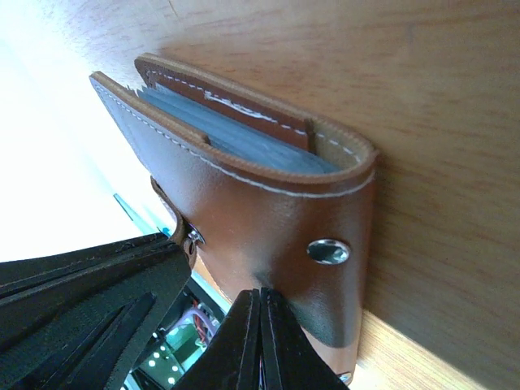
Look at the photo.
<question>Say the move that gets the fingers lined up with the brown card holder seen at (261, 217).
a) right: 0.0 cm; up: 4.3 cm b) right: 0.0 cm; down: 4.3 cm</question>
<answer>a) right: 0.0 cm; up: 4.3 cm</answer>
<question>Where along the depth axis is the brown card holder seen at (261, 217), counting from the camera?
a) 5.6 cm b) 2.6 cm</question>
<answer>a) 5.6 cm</answer>
